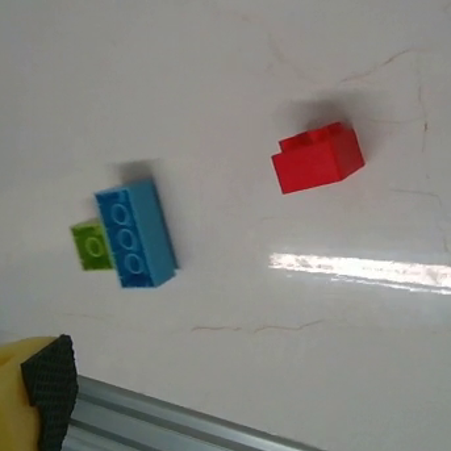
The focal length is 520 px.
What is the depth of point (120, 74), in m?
0.316
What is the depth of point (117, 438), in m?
0.414
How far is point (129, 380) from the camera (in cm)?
38.5
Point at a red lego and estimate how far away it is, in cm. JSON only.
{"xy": [317, 158], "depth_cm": 23.1}
